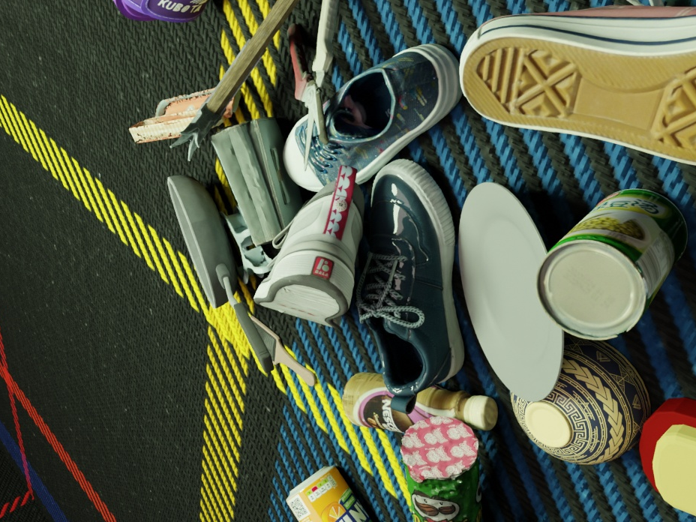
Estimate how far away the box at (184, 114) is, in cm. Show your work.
Opposite edges: (131, 134), (239, 92)
Real size parallel to the image plane ≈ 14.4 cm
Size in pixels = sqrt((239 - 131)^2 + (134 - 92)^2) = 116 px
Focal length ≈ 690 px
Distance = focal length * real size / size in pixels = 690 * 14.4 / 116 = 85.7 cm
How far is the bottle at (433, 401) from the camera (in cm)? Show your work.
Opposite edges: (342, 394), (495, 424)
Real size parallel to the image plane ≈ 16.1 cm
Size in pixels = sqrt((495 - 342)^2 + (424 - 394)^2) = 156 px
Distance = focal length * real size / size in pixels = 690 * 16.1 / 156 = 71.2 cm
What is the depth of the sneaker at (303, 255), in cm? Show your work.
Opposite edges: (349, 166), (296, 317)
Real size parallel to the image plane ≈ 16.4 cm
Size in pixels = sqrt((349 - 296)^2 + (317 - 166)^2) = 160 px
Distance = focal length * real size / size in pixels = 690 * 16.4 / 160 = 70.7 cm
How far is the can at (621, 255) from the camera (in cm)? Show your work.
Opposite edges: (655, 192), (564, 331)
Real size parallel to the image plane ≈ 11.0 cm
Size in pixels = sqrt((655 - 564)^2 + (331 - 192)^2) = 166 px
Distance = focal length * real size / size in pixels = 690 * 11.0 / 166 = 45.7 cm
